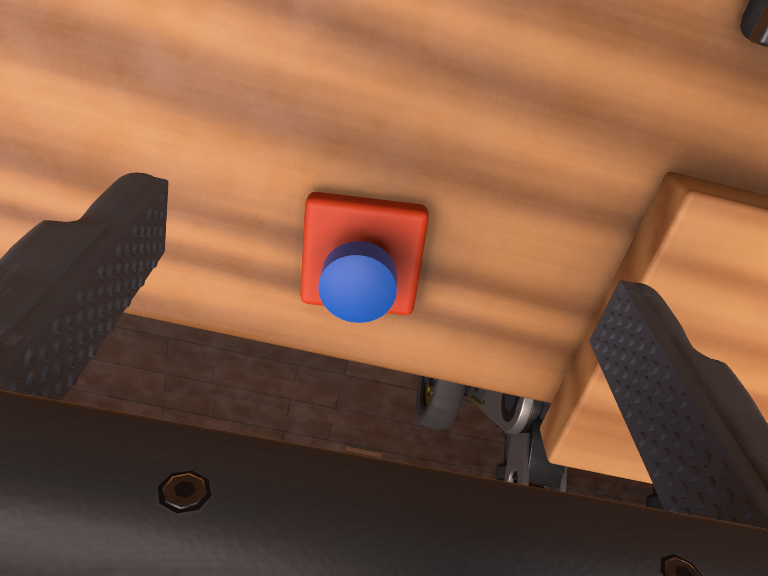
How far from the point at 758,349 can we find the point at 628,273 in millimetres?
75

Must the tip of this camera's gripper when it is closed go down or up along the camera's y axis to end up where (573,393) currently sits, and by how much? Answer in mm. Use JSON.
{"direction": "down", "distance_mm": 63}

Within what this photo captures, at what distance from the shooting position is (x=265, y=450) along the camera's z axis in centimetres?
6.4

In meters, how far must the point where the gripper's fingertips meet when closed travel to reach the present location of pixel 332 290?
0.13

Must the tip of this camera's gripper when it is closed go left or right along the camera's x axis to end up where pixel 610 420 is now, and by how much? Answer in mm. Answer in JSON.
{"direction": "right", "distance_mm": 120}

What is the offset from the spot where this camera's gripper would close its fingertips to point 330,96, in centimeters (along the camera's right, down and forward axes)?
(-2.7, -8.1, 12.7)

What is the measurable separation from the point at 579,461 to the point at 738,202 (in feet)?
0.53

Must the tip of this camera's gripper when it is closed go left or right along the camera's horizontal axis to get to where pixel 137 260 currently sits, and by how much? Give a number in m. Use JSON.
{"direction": "left", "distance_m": 0.054}

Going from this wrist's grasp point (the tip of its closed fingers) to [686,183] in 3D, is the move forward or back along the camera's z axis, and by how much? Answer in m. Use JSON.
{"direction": "forward", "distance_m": 0.123}

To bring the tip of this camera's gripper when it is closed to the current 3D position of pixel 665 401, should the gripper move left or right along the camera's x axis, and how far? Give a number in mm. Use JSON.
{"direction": "right", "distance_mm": 54}

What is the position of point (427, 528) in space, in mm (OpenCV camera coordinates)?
(4, 24, 60)

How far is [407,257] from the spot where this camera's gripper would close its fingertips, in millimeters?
152

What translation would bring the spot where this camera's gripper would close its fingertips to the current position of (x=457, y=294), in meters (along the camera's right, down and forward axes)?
(0.037, 0.009, 0.177)

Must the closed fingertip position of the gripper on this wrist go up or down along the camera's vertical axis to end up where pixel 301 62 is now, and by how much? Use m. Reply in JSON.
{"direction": "up", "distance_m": 0.094}

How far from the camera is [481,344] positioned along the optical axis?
34.6 centimetres

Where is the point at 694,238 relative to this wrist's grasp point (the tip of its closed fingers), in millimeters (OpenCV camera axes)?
(137, -17, 123)

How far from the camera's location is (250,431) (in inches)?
56.82

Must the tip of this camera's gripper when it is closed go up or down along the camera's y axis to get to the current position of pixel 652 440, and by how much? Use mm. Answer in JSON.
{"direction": "down", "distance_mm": 36}

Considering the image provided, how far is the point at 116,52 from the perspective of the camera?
27.3 cm

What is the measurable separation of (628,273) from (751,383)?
0.09 m
